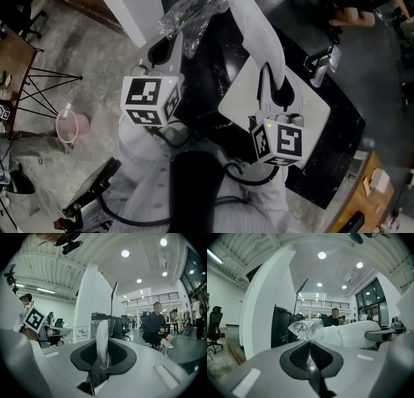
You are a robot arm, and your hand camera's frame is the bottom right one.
The camera depth at the surface at column 264, row 343 is 1.2 ft.
In the comparison between the surface at column 309, row 292 and the surface at column 338, row 284, the closer to the camera is the surface at column 338, row 284.
The surface at column 344, row 304 lies at roughly 20.0 ft from the camera.
Taking depth into account, the surface at column 344, row 304 and the surface at column 349, row 306 are 2.4 ft apart.
